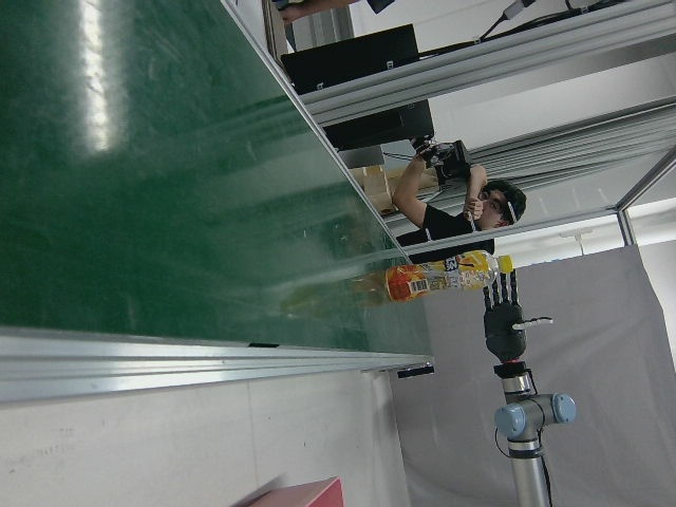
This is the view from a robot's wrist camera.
Prompt: am i right that pixel column 484, row 349 is further from camera than pixel column 512, row 370
(yes/no)
Response: Yes

Prompt: Say which is more distant from the camera: pixel column 364, row 477 or pixel column 101, row 142.
Response: pixel column 364, row 477

Prompt: I want to know how far pixel column 621, row 24 is from the camera. Answer in m.
Response: 0.61

Prompt: How far away from the viewer does pixel column 494, row 304 sit? Answer in m.
Response: 1.43

Prompt: What distance separates pixel column 293, row 270 from the camera? Answer in m.
Response: 0.38

